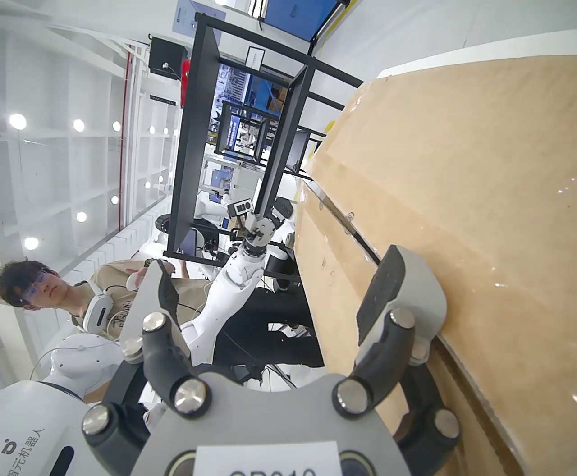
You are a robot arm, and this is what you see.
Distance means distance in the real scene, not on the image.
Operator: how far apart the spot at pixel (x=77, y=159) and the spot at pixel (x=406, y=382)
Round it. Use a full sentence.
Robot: From the spot at pixel (x=77, y=159) to the spot at pixel (x=406, y=382) it is 5.4 metres.
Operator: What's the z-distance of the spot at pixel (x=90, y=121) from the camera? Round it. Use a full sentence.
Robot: In this image, the depth of the spot at pixel (x=90, y=121) is roughly 3.8 metres.
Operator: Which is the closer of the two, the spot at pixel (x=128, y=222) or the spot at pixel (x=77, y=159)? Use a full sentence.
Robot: Of the spot at pixel (x=128, y=222) and the spot at pixel (x=77, y=159), the shallower in depth is the spot at pixel (x=77, y=159).
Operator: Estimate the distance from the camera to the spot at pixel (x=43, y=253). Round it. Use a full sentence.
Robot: Relative to the camera, the spot at pixel (x=43, y=253) sits at a depth of 3.4 metres.
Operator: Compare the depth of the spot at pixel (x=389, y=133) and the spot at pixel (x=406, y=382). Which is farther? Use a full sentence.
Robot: Of the two, the spot at pixel (x=389, y=133) and the spot at pixel (x=406, y=382), the farther is the spot at pixel (x=389, y=133).
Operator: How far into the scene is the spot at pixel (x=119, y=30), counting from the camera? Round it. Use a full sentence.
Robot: As far as I can tell, the spot at pixel (x=119, y=30) is 2.8 metres from the camera.
